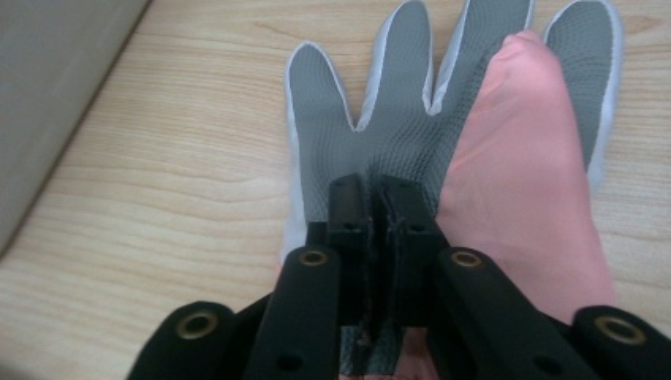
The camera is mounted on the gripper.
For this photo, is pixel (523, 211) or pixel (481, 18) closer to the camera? pixel (523, 211)
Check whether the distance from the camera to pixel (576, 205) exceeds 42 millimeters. yes
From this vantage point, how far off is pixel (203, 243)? approx. 148 millimeters
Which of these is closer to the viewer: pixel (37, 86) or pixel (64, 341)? pixel (64, 341)
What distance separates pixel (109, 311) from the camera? approx. 145 millimeters
